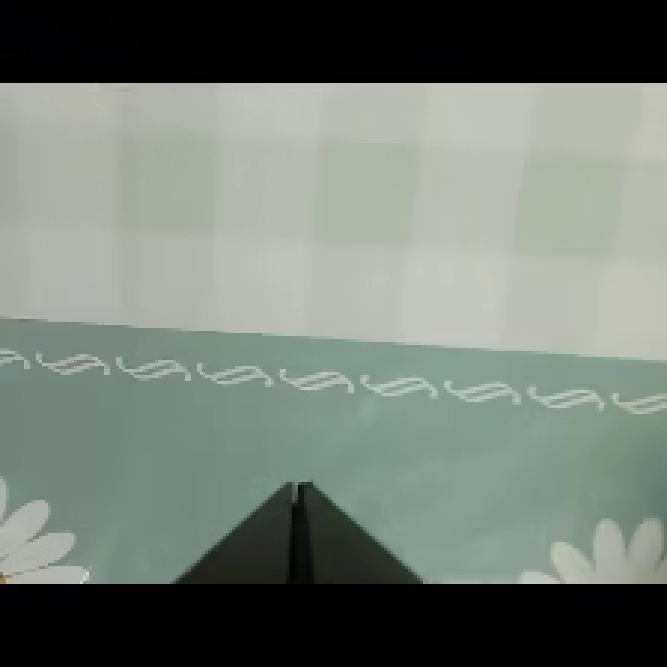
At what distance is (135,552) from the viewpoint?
13.87 inches

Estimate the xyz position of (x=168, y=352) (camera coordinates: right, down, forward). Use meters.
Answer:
(-0.058, -0.009, 0.327)

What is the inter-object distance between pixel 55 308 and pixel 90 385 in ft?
0.133

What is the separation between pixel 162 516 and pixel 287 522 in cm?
20.0

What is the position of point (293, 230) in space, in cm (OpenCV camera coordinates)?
(0.2, -6.3, 30.9)

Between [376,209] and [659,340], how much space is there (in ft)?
0.474

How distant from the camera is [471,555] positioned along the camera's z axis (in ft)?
1.113

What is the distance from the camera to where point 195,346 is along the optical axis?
0.327m

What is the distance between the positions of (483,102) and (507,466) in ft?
0.549

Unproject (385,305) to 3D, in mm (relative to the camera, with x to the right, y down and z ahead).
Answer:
(45, -30, 318)

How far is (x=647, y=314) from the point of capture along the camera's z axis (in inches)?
12.33

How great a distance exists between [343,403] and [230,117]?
14.0 centimetres

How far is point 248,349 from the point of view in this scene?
0.326 metres

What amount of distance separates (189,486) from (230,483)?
0.070 ft

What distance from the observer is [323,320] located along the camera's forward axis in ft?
1.051

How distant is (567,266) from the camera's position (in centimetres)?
30.9

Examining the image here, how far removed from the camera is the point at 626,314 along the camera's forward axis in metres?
0.314

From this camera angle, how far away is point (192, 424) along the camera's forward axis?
13.26 inches
